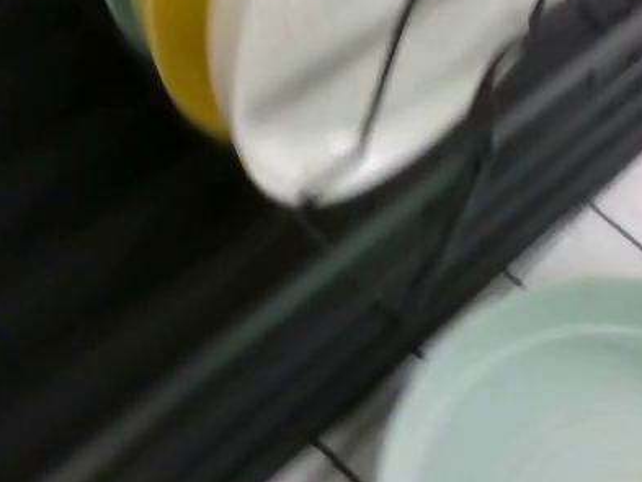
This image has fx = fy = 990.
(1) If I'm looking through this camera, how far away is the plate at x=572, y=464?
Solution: 36.7 centimeters
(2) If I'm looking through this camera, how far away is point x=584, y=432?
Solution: 37.5 centimeters
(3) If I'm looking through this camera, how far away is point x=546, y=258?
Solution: 41.3 centimeters
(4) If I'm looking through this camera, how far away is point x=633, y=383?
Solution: 38.9 centimeters
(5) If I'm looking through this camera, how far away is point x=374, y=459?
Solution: 35.3 centimeters
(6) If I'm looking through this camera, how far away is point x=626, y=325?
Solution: 39.7 centimeters
